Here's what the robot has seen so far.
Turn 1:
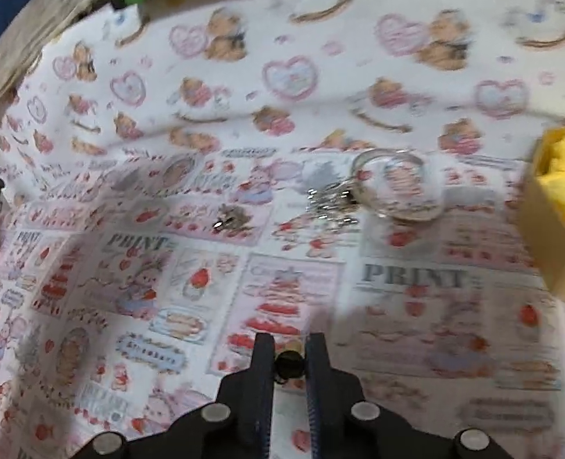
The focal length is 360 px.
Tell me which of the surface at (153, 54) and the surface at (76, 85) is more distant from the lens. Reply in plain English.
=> The surface at (76, 85) is deeper.
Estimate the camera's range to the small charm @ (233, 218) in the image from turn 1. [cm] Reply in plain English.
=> It's roughly 22cm from the lens.
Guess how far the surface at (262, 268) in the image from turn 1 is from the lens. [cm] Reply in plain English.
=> Roughly 19cm.
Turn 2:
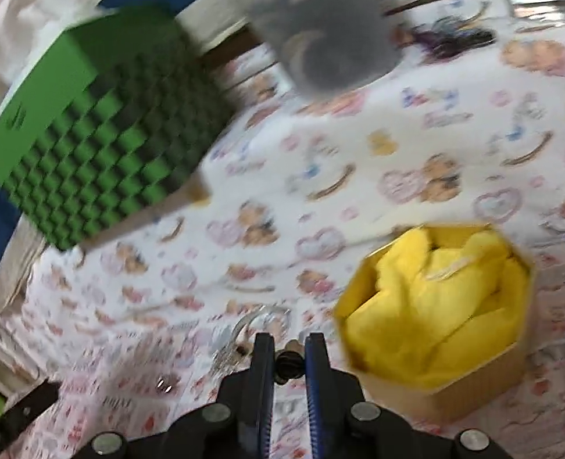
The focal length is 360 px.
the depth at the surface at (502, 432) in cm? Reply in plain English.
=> I'd say 13cm.
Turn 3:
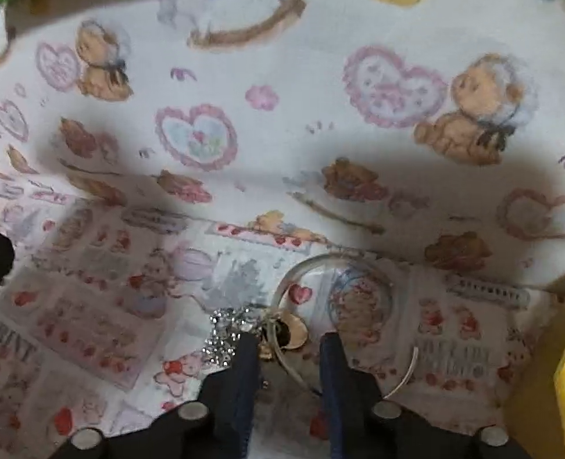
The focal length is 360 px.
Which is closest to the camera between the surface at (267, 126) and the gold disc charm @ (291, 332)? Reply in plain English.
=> The surface at (267, 126) is in front.
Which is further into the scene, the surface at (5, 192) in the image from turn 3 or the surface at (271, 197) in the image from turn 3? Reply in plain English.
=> The surface at (5, 192) in the image from turn 3, I'd say.
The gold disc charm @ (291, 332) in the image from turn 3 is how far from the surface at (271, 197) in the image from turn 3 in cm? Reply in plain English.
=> I get 6cm.
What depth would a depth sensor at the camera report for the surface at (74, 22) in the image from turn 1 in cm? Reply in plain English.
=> The depth is 23cm.
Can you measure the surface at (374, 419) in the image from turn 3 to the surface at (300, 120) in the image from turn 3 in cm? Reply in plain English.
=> I'd say 9cm.
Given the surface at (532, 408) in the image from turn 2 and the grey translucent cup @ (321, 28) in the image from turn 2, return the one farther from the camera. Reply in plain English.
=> I'd go with the grey translucent cup @ (321, 28) in the image from turn 2.
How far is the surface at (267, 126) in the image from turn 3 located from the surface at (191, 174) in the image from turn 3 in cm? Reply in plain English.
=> About 5cm.
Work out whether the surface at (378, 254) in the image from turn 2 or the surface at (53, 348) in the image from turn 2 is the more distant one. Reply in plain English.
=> The farther one is the surface at (53, 348) in the image from turn 2.
